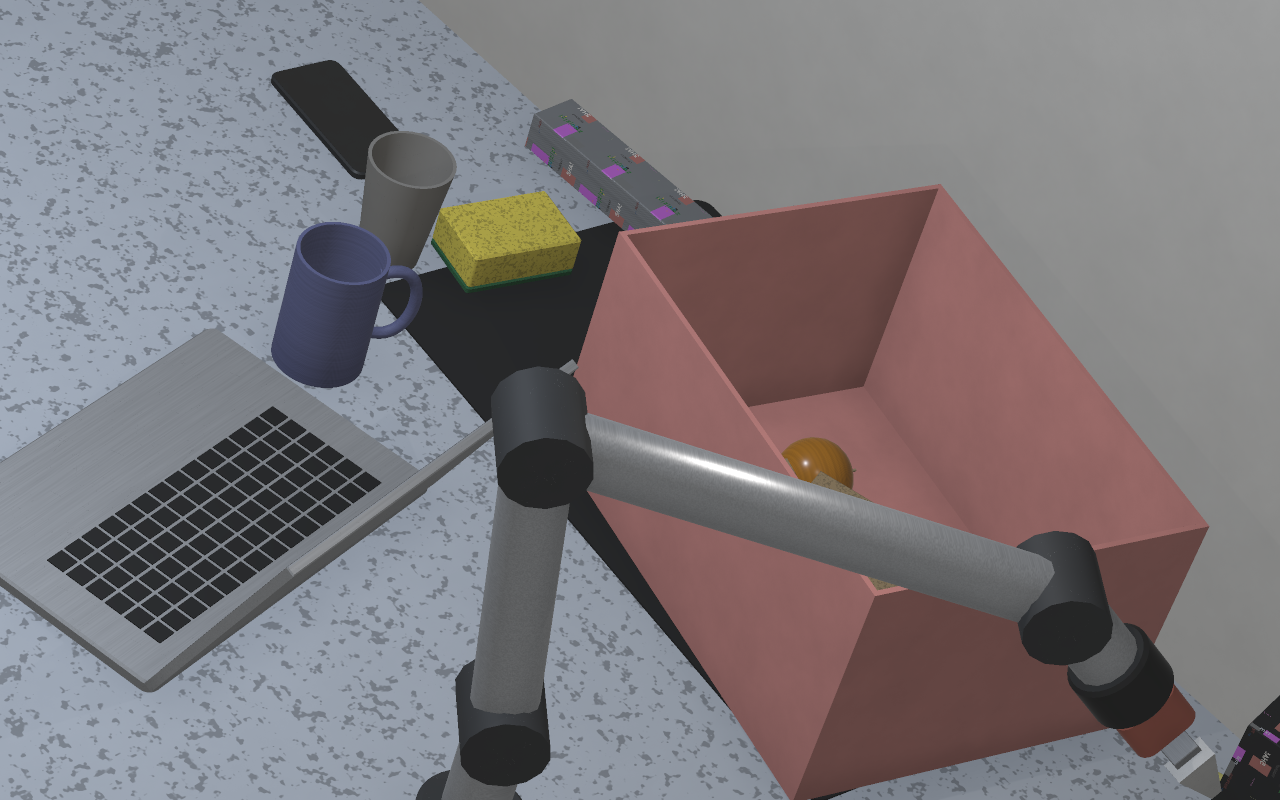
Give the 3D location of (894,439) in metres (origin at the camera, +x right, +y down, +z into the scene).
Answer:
(0.210, 0.033, 3.286)

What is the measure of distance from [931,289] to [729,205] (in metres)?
0.707

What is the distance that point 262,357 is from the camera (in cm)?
317.6

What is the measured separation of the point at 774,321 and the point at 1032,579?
0.557m

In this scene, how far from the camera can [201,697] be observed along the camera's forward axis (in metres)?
2.886

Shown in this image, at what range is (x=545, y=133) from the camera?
343.6 cm

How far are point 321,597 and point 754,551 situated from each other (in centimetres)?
33.0

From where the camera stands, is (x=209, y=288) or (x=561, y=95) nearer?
(x=209, y=288)

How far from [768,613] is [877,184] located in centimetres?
88.8

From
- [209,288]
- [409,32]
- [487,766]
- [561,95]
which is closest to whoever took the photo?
[487,766]

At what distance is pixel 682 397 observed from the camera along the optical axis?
2.999 meters

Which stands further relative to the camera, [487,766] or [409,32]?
[409,32]

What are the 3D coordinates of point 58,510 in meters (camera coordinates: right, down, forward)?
(-0.434, 0.083, 2.975)

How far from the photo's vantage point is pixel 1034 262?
11.884 ft

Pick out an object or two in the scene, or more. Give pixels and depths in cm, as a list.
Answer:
- sponge [505,241]: 329.4 cm
- laptop [193,506]: 301.2 cm

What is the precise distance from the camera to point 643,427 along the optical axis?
305.7cm

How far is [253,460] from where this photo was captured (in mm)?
3066

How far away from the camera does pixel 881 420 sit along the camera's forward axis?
10.825ft
